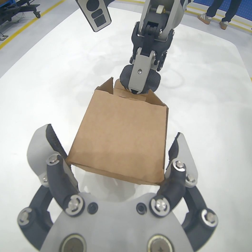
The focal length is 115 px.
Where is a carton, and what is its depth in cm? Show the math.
Pixel: (120, 135)
Edge pixels: (82, 118), (165, 147)
Apparent size = √((165 - 82)² + (147 - 118)²) = 88 px
Real size ≈ 7.9 cm
Distance from the camera = focal length × real size / apparent size = 115 × 7.9 / 88 = 10.3 cm
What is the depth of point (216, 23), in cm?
179.3
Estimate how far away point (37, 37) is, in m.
1.382
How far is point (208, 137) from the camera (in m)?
0.203
